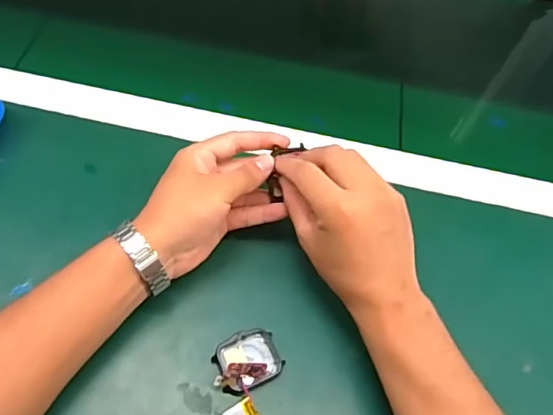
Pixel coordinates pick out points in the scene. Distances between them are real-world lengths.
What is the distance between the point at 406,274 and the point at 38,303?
0.248m

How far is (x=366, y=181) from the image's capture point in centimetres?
35.6

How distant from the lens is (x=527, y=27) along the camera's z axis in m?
0.858

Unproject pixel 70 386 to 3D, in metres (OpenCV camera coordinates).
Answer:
(-0.146, 0.125, 0.359)

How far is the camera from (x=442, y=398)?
0.339 meters

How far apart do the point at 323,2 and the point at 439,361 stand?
912 millimetres

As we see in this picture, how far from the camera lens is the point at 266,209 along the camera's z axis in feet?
1.356

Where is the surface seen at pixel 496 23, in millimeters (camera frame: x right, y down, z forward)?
(374, -316, 900)

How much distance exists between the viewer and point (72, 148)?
1.493ft

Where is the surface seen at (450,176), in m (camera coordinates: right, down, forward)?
(0.194, -0.036, 0.601)

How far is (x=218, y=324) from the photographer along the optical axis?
1.324 feet

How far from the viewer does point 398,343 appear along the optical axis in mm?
352

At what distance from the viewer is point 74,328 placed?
32.9cm

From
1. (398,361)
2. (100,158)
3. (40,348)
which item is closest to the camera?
(40,348)

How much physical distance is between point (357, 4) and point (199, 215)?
859 mm

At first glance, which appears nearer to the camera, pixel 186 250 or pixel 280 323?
pixel 186 250

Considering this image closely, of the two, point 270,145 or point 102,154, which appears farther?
point 102,154

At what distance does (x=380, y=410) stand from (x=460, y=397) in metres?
0.070

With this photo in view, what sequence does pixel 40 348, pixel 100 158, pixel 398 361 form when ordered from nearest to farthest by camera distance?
pixel 40 348 < pixel 398 361 < pixel 100 158

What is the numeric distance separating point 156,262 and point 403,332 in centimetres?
17.1

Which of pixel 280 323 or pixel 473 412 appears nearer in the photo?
pixel 473 412

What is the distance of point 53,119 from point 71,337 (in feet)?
0.740

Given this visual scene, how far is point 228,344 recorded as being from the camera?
0.391 meters
